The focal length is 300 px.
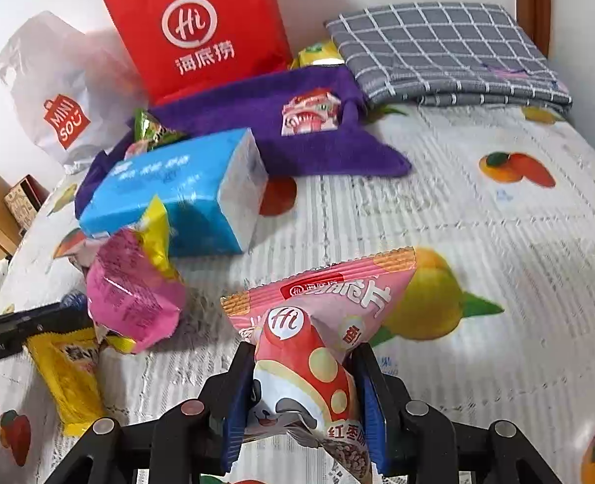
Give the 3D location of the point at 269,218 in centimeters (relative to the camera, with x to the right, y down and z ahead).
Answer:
(-2.2, -1.9, 23.8)

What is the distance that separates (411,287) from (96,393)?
0.221 m

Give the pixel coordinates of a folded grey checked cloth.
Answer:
[445, 53]

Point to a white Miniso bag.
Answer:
[59, 87]

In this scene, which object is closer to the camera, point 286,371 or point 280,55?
point 286,371

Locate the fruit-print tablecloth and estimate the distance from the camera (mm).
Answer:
[519, 257], 164 mm

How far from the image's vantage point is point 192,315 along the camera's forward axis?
0.637 feet

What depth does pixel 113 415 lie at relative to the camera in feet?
0.499

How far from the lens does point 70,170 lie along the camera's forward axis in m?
0.470

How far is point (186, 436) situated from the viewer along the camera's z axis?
0.200ft

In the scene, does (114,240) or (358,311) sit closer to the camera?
(358,311)

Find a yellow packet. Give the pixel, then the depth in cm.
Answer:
[73,382], 14.3 cm

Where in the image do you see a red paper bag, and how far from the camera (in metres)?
(200, 23), 0.330 metres

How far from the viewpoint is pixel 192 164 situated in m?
0.208

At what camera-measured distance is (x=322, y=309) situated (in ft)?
0.303

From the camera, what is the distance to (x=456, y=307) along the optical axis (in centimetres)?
15.5

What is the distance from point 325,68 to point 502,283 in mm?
347

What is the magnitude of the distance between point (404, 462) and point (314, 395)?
0.030 metres

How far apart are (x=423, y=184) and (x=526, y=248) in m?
0.096

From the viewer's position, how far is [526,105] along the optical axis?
293 millimetres

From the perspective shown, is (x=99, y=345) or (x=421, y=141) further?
(x=421, y=141)

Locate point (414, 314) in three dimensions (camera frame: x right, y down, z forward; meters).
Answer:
(0.066, 0.040, 0.159)
